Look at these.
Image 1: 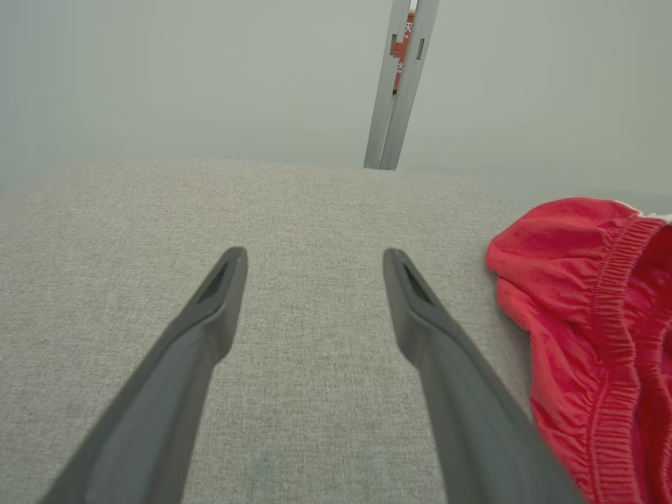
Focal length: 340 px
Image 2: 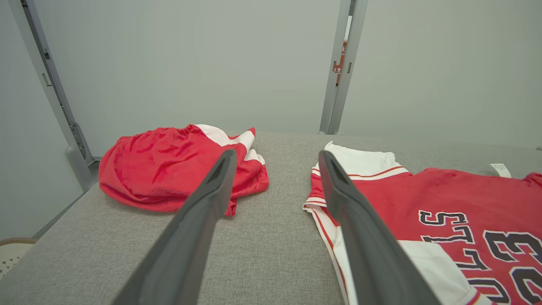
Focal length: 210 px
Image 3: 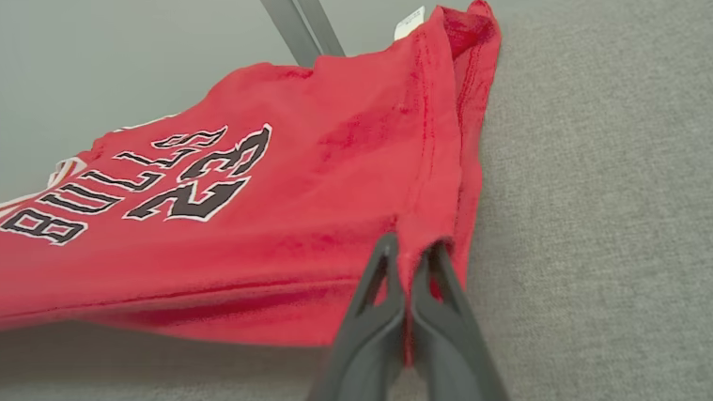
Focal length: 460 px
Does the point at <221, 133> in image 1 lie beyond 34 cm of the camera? yep
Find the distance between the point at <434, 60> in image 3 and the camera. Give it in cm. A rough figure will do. 23 cm
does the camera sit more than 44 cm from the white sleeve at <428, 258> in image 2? nope
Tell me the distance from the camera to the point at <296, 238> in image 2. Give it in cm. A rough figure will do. 24 cm
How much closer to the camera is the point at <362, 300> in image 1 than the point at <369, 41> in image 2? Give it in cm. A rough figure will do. 42 cm
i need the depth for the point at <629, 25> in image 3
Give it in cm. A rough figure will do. 26 cm
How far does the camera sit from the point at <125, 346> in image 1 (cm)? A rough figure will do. 19 cm
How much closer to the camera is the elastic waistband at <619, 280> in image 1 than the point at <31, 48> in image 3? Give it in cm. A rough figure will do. 57 cm
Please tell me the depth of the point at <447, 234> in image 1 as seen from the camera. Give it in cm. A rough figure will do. 32 cm
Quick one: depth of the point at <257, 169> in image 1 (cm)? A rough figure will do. 40 cm
